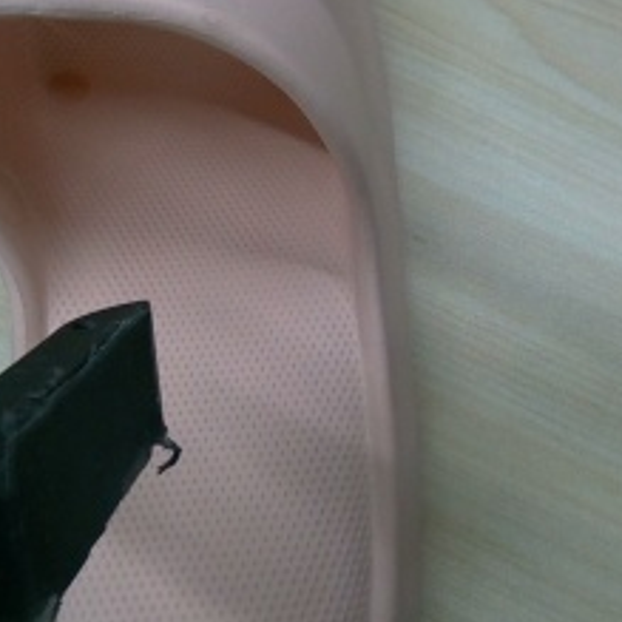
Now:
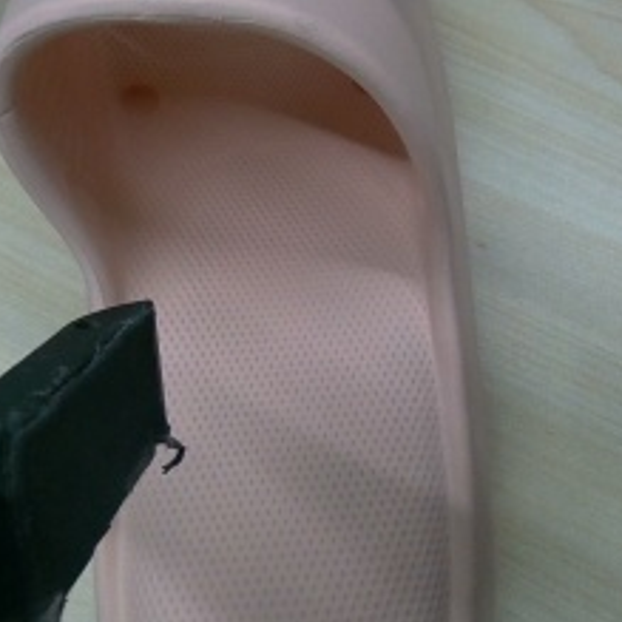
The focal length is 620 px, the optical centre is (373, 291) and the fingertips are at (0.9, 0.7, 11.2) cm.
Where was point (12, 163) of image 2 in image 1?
out of view
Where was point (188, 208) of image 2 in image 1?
[114, 201]
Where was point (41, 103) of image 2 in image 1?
out of view
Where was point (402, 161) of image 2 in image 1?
[330, 157]
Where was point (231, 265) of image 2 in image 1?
[157, 260]
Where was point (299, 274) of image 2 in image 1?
[226, 270]
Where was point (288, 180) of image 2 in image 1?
[216, 173]
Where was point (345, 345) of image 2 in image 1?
[271, 343]
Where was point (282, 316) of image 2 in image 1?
[208, 313]
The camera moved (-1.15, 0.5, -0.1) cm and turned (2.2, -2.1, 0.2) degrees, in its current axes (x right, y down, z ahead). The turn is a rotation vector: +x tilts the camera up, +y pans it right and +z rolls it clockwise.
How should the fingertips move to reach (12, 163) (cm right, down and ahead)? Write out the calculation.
Same point in image 1: out of view, so can't triangulate
Depth: about 11.8 cm
Right of the camera = (x - centre x) * depth / focal length = (12 - 373) * 11.8 / 620 = -6.9 cm
Down from the camera = (y - centre y) * depth / focal length = (163 - 291) * 11.8 / 620 = -2.4 cm
From the fingertips = (right, down, depth) - fingertips = (-6.9, -2.4, 11.8) - (0.9, 0.7, 11.2) = (-7.8, -3.1, 0.6) cm
Between the fingers? no
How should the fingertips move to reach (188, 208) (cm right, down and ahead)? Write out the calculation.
Same point in image 1: (114, 201)
Lens distortion: small
Corrected for the turn = (114, 201) rotated by (-2.2, 2.1, -0.2) degrees = (141, 227)
Disparity in x = 141 - 188 = -47 px
Pixels from centre = 141 - 373 = -232 px
Depth = (focal length * move right - pixels from centre * move ahead) / disparity = (620 * (-1.15) - (-232) * (-0.1)) / (-47) = (-713 - 23.2) / (-47) = -736.2 / (-47) = 15.7 cm
Right of the camera = (x - centre x) * depth / focal length = (188 - 373) * 15.7 / 620 = -4.7 cm
Down from the camera = (y - centre y) * depth / focal length = (208 - 291) * 15.7 / 620 = -2.1 cm
From the fingertips = (right, down, depth) - fingertips = (-4.7, -2.1, 15.7) - (0.9, 0.7, 11.2) = (-5.6, -2.8, 4.5) cm
Between the fingers? no
